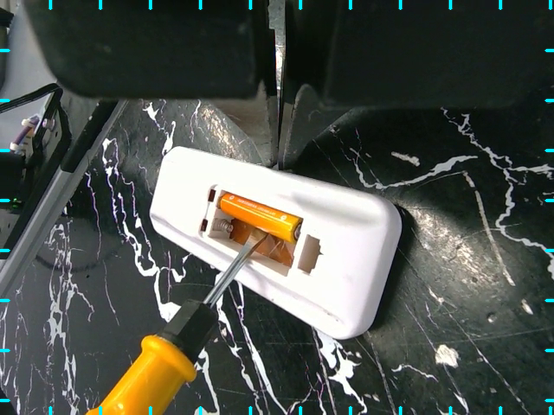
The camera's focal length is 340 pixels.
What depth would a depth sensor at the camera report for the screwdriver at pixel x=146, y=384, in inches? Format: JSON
{"answer_in": 3.5}
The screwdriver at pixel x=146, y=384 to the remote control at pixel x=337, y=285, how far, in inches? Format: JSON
{"answer_in": 2.4}
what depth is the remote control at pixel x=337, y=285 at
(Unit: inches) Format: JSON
{"answer_in": 4.2}
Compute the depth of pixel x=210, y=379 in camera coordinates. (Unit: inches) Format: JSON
{"answer_in": 6.3}
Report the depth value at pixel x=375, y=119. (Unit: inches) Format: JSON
{"answer_in": 5.1}
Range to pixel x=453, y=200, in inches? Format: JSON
{"answer_in": 4.2}
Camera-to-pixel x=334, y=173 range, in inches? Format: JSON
{"answer_in": 5.4}
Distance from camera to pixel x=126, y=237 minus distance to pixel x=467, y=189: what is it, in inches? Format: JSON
{"answer_in": 5.0}
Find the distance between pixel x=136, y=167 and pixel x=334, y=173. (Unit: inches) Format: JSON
{"answer_in": 6.4}
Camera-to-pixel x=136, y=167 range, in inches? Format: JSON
{"answer_in": 9.5}
